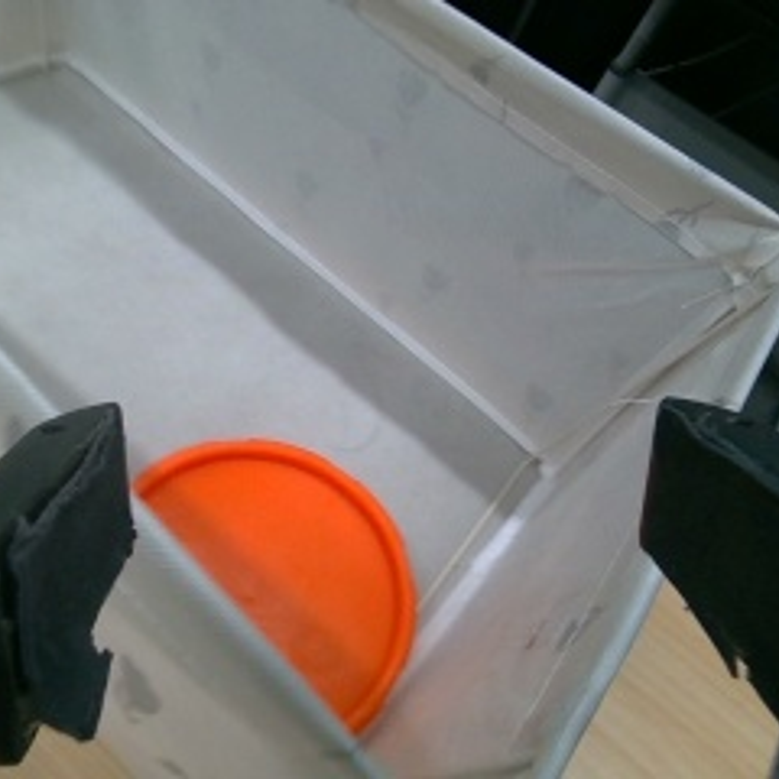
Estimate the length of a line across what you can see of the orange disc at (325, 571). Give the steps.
Real size ≈ 13.4 cm
Edges: (209, 443), (405, 660)
Size in the image = √((405 - 209)² + (660 - 443)²) = 292 px
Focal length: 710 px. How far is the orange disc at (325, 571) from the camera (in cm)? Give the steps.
Distance = focal length × real size / size in the image = 710 × 13.4 / 292 = 32.6 cm
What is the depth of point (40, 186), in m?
0.44
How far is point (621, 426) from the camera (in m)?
0.35
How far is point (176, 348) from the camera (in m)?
0.40
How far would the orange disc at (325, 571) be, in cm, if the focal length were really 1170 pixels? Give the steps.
Distance = focal length × real size / size in the image = 1170 × 13.4 / 292 = 53.7 cm
